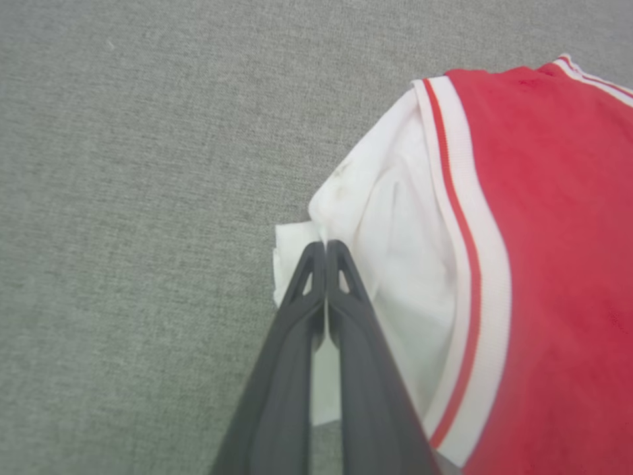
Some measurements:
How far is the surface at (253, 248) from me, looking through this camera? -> 0.130 metres.
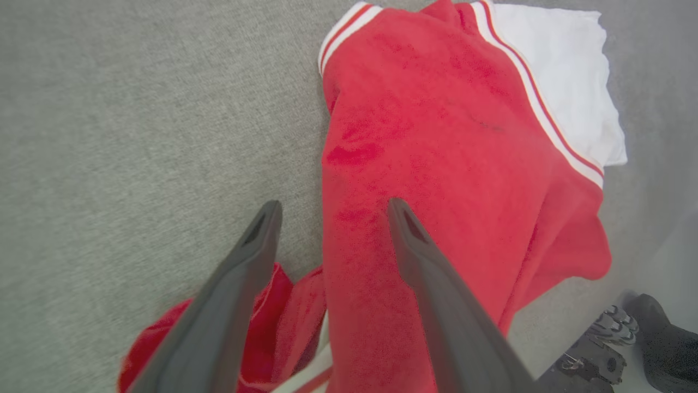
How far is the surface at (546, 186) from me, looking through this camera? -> 0.155 metres.
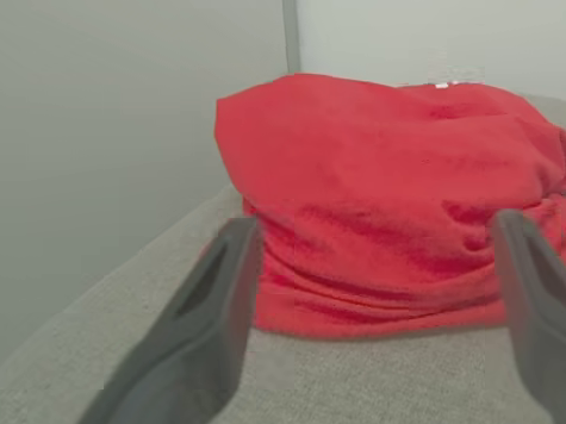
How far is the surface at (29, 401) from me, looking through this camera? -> 0.279 metres.
